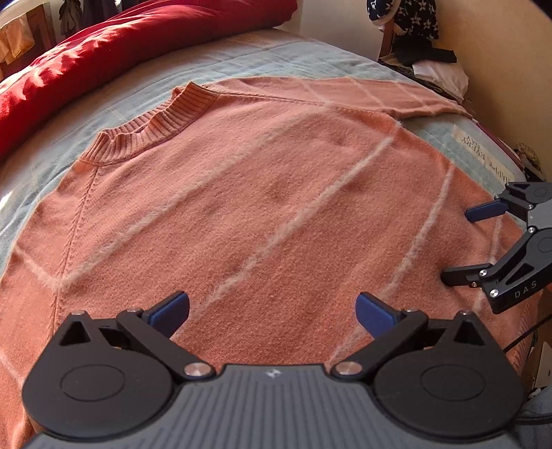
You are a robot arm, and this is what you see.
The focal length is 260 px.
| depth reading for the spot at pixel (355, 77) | 16.3 inches |
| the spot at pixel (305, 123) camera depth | 10.7 inches |
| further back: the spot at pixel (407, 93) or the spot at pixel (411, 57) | The spot at pixel (411, 57) |
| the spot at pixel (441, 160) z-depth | 10.7 inches |
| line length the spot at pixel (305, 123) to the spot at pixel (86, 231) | 10.0 inches |
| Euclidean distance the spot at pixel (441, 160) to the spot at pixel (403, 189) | 4.2 inches |
